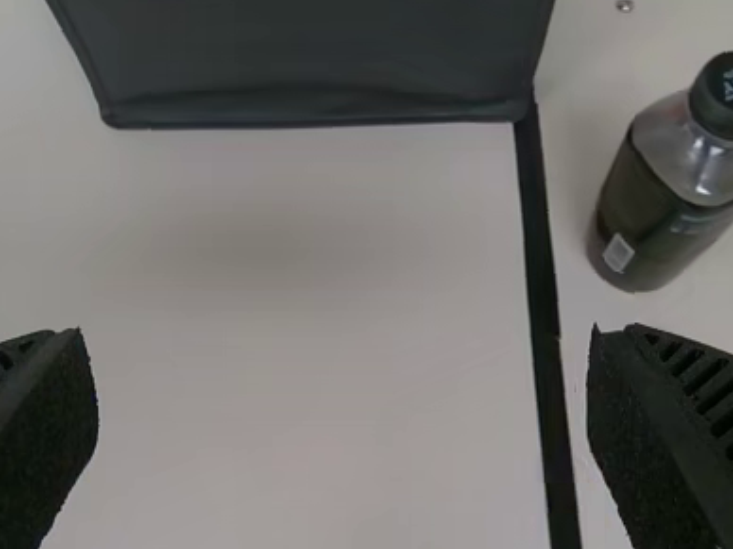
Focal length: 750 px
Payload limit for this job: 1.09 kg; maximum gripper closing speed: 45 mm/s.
(1) Work out which of point <282, 97> and the bottle at <686, 174> is closer to the camera.
Solution: bottle at <686, 174>
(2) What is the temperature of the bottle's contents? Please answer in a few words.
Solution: Cannot be determined from the photo
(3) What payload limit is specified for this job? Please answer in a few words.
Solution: 1.09 kg
(4) Depth of point <543, 272> from the viewer? (Unit: mm) Just the number.
Solution: 473
(5) How far does point <573, 493> sit from point <187, 523>? (Unit: mm) Just the number.
Solution: 215
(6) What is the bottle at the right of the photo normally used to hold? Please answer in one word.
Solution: Liquid
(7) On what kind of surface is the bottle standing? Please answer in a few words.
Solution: A plain, pale, flat surface
